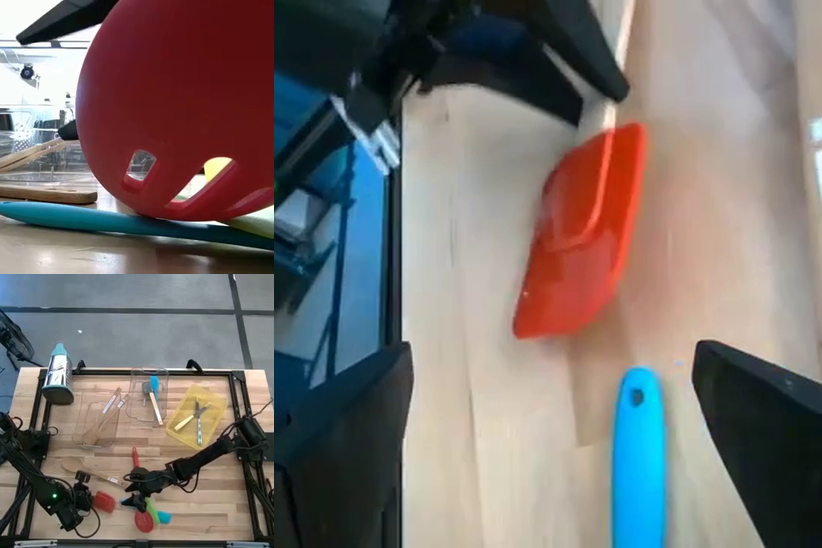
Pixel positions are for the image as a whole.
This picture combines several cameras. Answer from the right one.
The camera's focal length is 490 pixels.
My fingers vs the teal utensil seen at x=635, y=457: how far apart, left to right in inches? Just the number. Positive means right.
1.1
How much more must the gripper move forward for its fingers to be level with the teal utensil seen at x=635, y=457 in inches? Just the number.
1.2
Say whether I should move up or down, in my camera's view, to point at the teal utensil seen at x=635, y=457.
down
